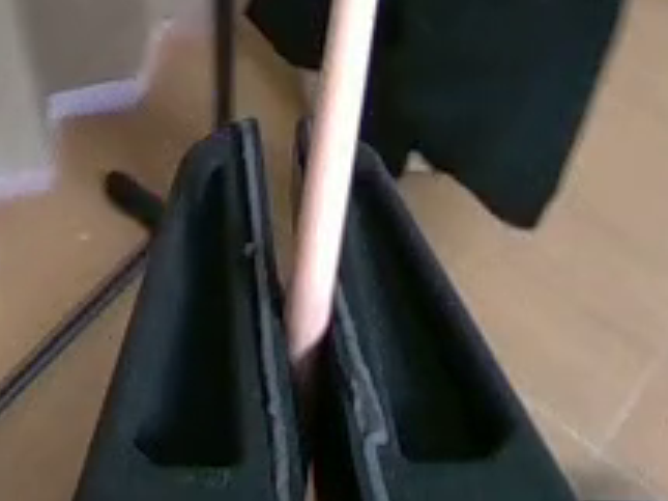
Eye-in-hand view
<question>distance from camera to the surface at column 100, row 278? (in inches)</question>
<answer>Somewhere near 50.9 in.</answer>
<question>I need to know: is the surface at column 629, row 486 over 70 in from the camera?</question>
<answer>no</answer>
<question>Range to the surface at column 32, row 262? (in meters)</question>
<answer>It's about 1.299 m away.</answer>
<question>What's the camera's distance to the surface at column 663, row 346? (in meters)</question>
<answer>Its depth is about 1.311 m.</answer>
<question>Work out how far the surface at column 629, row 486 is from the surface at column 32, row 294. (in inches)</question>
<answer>Somewhere around 29.5 in.</answer>
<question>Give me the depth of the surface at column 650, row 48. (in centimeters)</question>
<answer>Close to 155.9 cm.</answer>
